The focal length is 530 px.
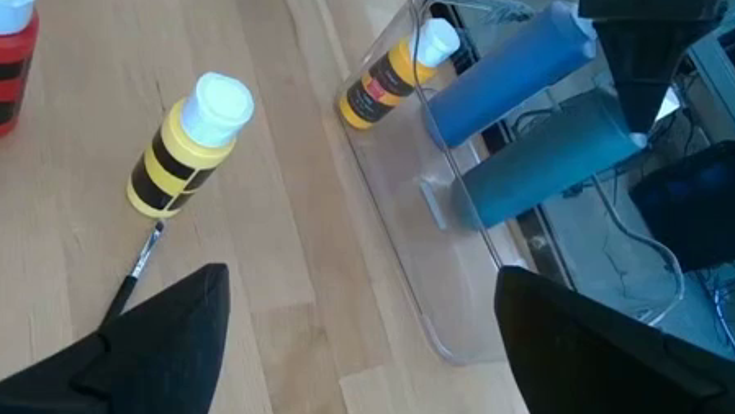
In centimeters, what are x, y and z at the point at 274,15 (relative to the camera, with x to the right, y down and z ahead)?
(-7.4, -15.2, 41.3)

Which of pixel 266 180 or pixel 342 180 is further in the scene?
pixel 342 180

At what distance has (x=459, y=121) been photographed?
451 mm

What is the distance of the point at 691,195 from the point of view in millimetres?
2575

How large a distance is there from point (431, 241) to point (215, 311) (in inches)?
13.15

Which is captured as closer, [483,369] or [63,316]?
[63,316]

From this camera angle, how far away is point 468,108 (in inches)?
17.37

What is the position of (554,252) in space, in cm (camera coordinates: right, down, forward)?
(16.4, 4.0, 48.9)

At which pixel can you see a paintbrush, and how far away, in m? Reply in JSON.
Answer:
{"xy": [135, 270], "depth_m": 0.263}

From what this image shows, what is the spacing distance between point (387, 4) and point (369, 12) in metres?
0.036

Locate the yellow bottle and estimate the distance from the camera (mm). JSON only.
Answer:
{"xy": [187, 144], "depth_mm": 232}

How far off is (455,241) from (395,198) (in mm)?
64

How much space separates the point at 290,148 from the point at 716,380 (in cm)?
32.2

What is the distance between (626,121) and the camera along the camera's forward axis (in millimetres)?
335

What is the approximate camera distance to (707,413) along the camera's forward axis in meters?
0.061

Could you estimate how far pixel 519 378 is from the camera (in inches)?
3.93

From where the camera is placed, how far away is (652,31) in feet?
0.932

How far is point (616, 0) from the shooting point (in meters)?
0.261

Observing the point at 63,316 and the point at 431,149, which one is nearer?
the point at 63,316
